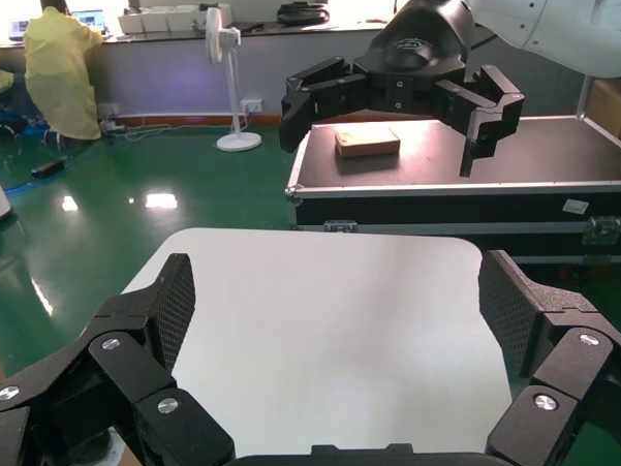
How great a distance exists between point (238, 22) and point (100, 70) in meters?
1.210

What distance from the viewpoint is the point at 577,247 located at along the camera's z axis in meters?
1.633

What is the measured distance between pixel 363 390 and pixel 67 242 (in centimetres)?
230.7

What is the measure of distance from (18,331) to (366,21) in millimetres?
3006

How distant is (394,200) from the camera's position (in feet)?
5.235

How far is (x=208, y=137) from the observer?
11.900ft

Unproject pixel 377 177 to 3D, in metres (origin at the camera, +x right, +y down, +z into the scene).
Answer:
(0.247, -0.205, 1.661)

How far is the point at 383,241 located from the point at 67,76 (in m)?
3.481

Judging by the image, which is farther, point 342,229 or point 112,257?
point 112,257

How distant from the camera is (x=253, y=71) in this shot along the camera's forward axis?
11.497 feet

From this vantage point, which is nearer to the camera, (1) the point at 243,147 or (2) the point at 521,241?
(2) the point at 521,241

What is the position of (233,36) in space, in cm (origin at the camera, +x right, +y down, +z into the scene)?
(-49.0, -124.5, 286.3)

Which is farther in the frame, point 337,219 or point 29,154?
point 29,154

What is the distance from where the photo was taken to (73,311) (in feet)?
6.340

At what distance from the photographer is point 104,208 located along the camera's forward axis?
2710 mm

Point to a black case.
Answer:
(476, 186)

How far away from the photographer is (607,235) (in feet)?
5.221

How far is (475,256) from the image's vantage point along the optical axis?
0.767 metres
